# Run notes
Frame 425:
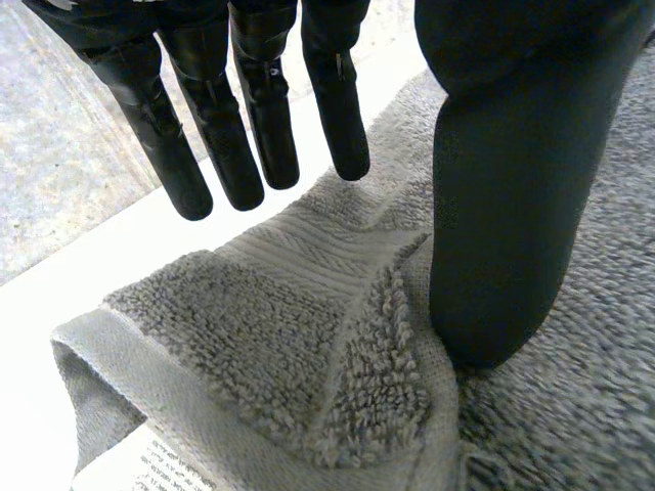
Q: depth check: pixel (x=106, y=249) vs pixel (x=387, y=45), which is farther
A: Pixel (x=387, y=45).
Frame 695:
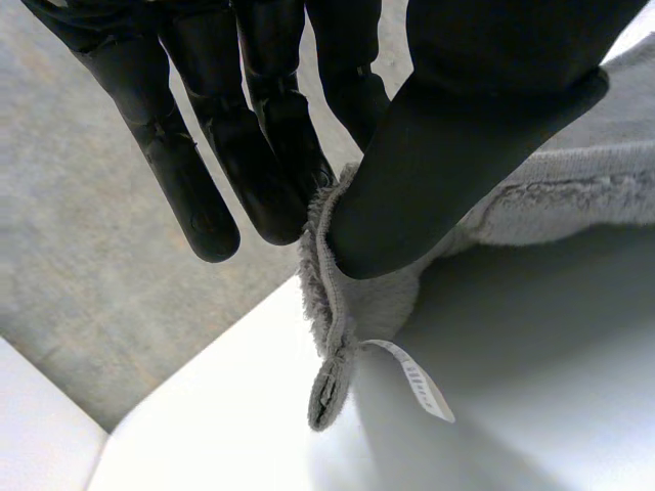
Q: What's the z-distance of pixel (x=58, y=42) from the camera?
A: 0.523 meters.
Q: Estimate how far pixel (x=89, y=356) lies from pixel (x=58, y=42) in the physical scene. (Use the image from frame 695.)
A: 0.428 meters.
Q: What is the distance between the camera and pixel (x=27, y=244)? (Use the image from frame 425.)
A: 0.484 meters.
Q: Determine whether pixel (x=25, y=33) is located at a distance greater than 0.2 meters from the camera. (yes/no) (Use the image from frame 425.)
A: Yes.
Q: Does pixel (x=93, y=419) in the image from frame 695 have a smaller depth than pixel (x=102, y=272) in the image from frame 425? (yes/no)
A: No.
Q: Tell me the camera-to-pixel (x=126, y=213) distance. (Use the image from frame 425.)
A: 0.525 meters.
